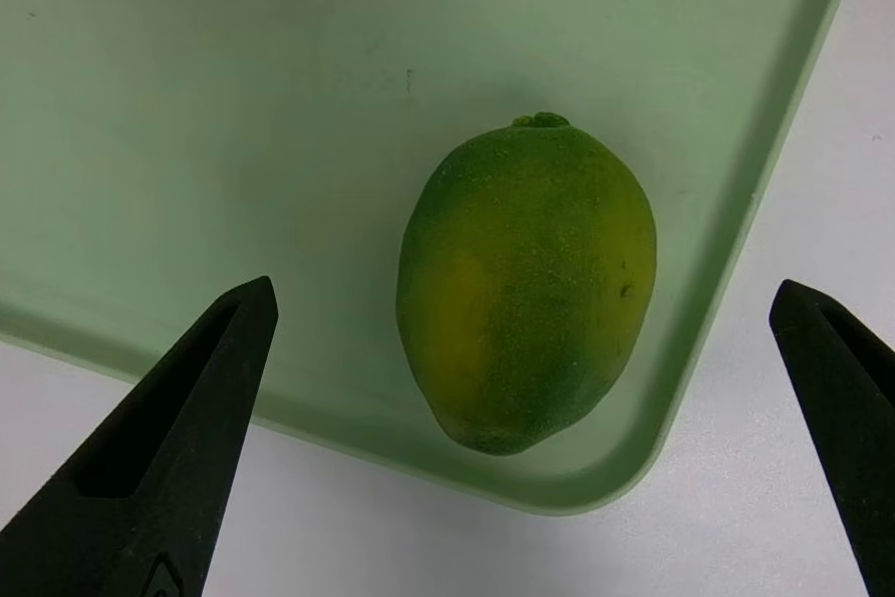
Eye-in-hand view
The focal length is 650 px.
How much jaw opening does the glossy green oval fruit at 526,285 require in cm? A rough figure will do. Format: JSON
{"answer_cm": 7}

What is the depth value of the glossy green oval fruit at 526,285 in cm? A rough figure will do. Format: JSON
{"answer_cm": 14}

